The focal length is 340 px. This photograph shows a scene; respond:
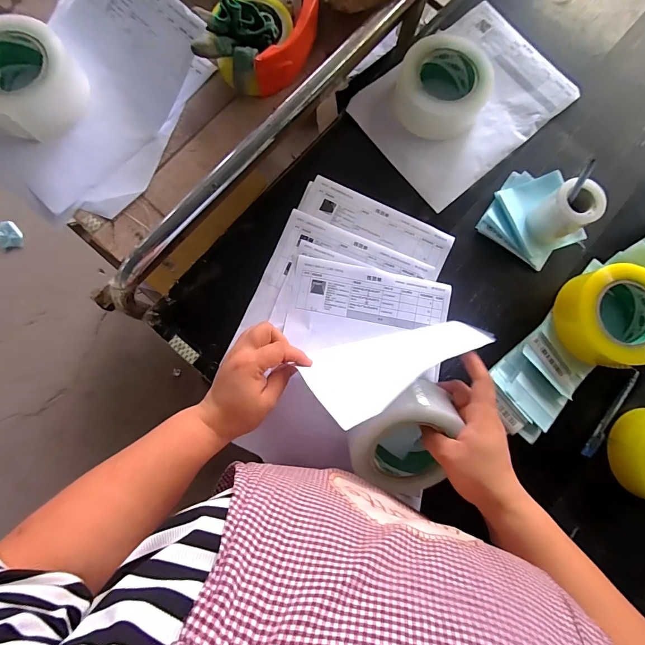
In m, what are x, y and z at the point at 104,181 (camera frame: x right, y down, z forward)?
(-0.274, -0.177, 0.428)

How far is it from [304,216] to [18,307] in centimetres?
148.3

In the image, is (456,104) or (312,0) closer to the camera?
(312,0)

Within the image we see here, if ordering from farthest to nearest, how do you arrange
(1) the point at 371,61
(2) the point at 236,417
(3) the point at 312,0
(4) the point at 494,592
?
(1) the point at 371,61 > (3) the point at 312,0 > (2) the point at 236,417 > (4) the point at 494,592

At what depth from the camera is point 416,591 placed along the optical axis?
20.2cm

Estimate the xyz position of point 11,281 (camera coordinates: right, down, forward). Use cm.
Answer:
(-121.3, -16.0, 132.9)

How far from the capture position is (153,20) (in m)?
0.427

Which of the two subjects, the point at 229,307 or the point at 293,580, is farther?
the point at 229,307

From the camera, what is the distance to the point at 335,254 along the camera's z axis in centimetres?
46.2

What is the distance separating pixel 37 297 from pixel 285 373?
1.482m

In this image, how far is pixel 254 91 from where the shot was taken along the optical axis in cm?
42.1

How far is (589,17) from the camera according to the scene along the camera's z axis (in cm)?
53.4

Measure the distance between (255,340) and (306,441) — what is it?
0.151 m

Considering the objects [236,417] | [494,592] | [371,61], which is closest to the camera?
[494,592]

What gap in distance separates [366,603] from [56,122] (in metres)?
0.589

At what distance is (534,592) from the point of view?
223 mm

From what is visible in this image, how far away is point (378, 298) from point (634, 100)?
512 millimetres

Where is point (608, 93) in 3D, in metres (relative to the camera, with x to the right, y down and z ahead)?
(0.432, -0.347, 0.515)

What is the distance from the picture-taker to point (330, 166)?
48.2 cm

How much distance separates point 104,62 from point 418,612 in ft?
2.133

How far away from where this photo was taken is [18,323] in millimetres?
1363

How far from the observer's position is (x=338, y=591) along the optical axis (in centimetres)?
18.8

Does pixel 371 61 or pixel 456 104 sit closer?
pixel 456 104
